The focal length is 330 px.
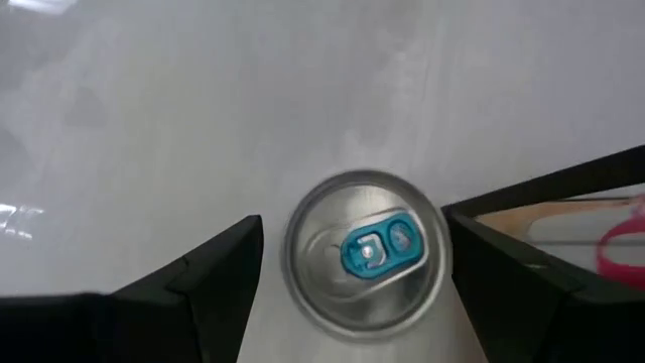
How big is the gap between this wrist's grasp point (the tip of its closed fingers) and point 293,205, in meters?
0.14

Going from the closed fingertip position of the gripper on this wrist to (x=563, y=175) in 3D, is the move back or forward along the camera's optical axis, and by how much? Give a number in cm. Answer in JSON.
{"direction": "forward", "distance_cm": 2.4}

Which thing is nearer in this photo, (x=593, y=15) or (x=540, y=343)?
(x=540, y=343)

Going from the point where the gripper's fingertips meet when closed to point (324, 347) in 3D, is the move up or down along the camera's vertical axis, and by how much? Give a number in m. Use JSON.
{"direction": "down", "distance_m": 0.095}

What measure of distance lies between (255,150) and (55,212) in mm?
148

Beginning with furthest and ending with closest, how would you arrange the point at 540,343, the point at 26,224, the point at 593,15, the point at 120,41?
the point at 593,15
the point at 120,41
the point at 26,224
the point at 540,343

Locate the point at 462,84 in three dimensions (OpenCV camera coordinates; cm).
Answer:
(11.6, -8.2, 27.2)

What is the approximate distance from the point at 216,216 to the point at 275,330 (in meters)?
0.09

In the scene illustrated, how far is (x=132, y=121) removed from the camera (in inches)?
9.79

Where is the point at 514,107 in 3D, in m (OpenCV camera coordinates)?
(0.160, -0.062, 0.270)

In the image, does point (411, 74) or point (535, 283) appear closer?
point (535, 283)

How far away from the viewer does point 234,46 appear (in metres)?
0.27

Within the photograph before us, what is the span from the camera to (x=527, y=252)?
8.4cm

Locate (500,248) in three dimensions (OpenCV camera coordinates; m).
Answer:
(0.046, 0.017, 0.085)

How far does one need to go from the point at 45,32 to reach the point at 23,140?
91 mm

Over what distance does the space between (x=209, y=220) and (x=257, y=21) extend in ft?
0.55

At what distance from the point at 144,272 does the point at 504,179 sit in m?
0.28

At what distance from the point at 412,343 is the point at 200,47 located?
0.28 m

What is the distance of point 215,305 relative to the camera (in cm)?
6.8

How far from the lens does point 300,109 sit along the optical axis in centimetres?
25.9

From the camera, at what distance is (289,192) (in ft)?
0.80

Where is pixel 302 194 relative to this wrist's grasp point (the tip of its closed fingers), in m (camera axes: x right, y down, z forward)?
(-0.025, -0.010, 0.136)

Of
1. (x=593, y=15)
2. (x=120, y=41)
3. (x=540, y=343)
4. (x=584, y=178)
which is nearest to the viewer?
(x=540, y=343)

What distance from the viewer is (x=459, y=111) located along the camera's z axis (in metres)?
0.27

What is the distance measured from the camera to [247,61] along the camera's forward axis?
0.27m

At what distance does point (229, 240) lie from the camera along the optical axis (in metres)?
0.09

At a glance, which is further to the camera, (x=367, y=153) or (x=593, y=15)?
(x=593, y=15)
